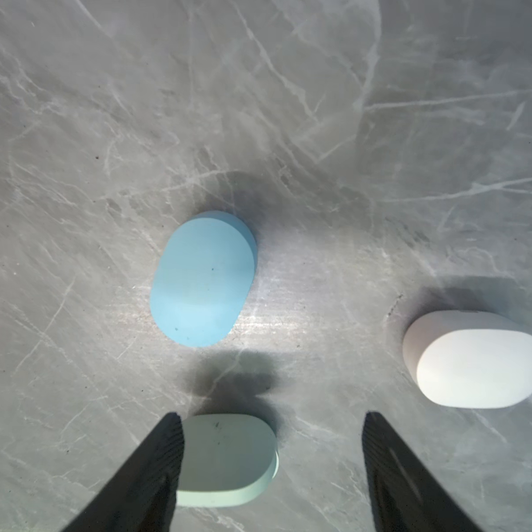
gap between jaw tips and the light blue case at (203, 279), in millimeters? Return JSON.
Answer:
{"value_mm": 60}
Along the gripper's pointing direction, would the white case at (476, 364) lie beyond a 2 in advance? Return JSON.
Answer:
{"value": false}
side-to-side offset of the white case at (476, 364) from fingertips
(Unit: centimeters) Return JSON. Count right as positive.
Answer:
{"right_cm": 9.4}
